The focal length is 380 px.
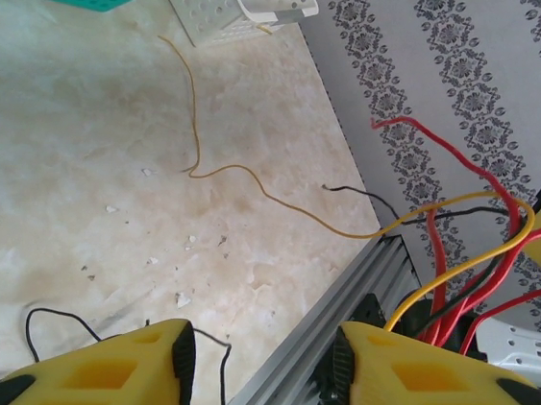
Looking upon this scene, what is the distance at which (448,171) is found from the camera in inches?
26.90

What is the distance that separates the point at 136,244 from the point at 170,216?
4.4 centimetres

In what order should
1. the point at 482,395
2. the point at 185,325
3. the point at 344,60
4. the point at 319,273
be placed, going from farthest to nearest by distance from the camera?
the point at 344,60 → the point at 319,273 → the point at 185,325 → the point at 482,395

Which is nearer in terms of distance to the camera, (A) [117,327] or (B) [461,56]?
(A) [117,327]

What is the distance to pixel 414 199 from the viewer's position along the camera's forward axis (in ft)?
2.385

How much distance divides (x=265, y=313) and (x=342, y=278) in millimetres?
180

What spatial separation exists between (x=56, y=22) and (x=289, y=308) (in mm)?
356

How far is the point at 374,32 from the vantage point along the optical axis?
0.680m

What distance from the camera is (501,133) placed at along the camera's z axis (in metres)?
0.625

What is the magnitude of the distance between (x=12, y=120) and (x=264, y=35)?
1.311 feet

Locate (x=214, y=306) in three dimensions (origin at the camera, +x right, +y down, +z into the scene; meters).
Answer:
(-0.051, 0.096, 0.347)

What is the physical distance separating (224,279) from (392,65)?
0.521 metres

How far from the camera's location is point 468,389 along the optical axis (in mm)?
63

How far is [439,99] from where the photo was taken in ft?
2.157

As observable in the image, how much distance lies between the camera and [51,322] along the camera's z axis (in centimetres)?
23.9

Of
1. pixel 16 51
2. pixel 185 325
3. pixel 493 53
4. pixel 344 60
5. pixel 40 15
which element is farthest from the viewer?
pixel 344 60

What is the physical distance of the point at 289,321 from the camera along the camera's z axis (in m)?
0.423

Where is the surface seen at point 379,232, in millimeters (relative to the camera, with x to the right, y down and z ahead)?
(192, 54, 674)

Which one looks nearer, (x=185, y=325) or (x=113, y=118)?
(x=185, y=325)

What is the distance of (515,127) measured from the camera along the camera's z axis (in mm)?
613

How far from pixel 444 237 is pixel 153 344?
733 millimetres

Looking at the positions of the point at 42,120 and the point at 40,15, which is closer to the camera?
the point at 42,120

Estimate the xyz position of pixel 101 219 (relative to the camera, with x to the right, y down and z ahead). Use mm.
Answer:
(-129, 13, 285)
